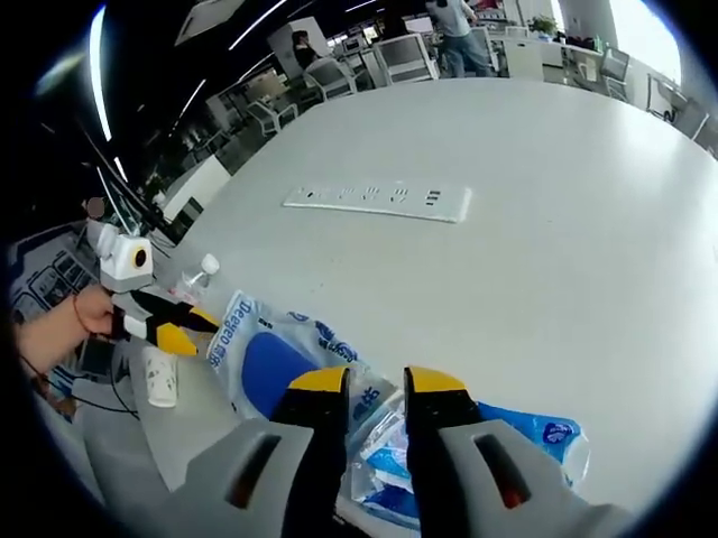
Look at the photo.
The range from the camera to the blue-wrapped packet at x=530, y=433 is 9.4 centimetres.
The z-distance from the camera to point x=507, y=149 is 26.8 centimetres.
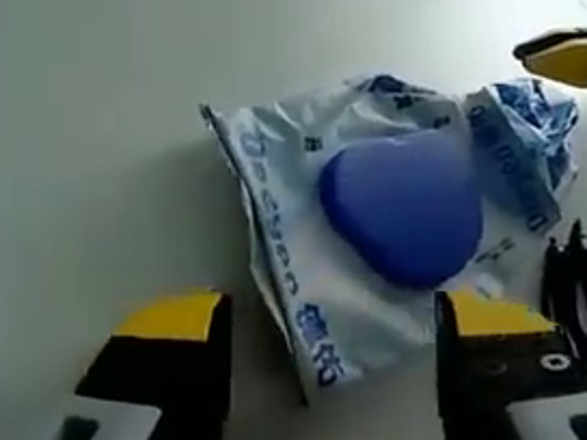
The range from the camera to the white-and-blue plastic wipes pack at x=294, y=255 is 15.9 centimetres.
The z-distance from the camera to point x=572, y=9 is 70.1 centimetres.
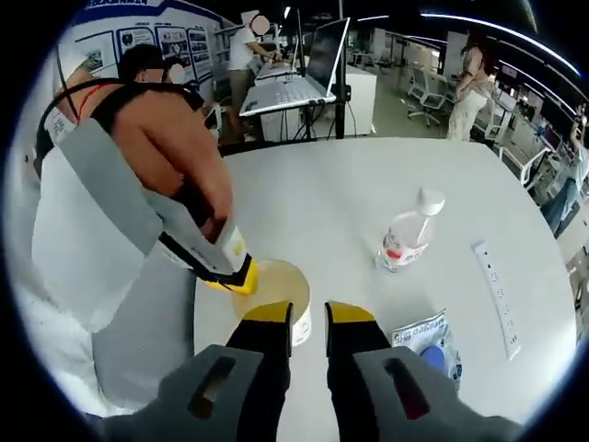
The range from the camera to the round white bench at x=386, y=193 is 42.1 centimetres.
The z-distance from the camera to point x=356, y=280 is 29.8 centimetres.
